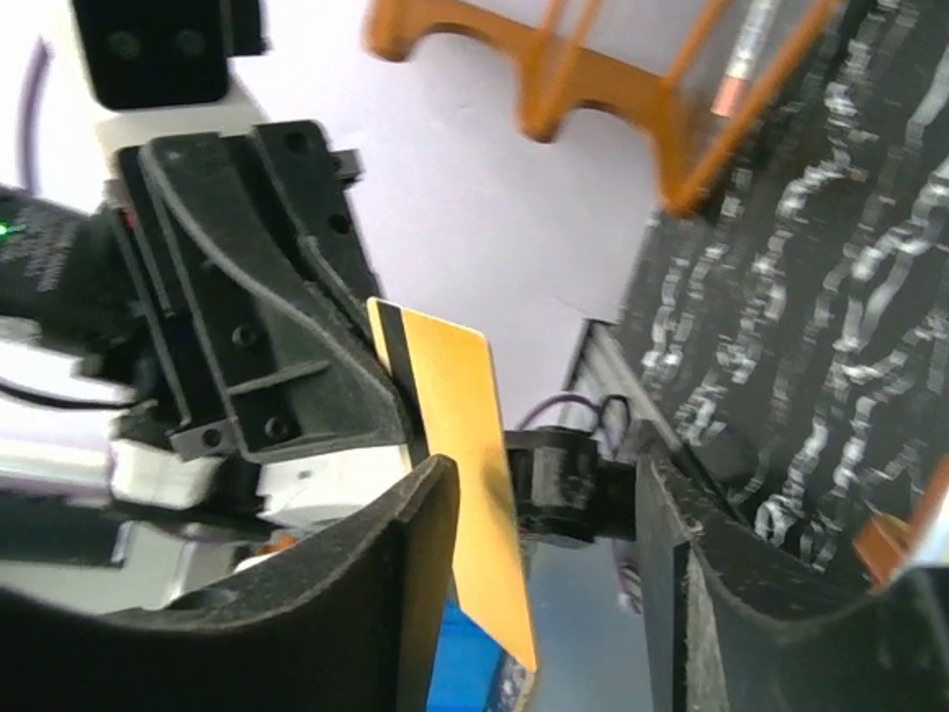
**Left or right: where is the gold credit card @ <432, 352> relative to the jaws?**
left

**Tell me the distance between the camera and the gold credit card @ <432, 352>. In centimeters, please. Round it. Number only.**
16

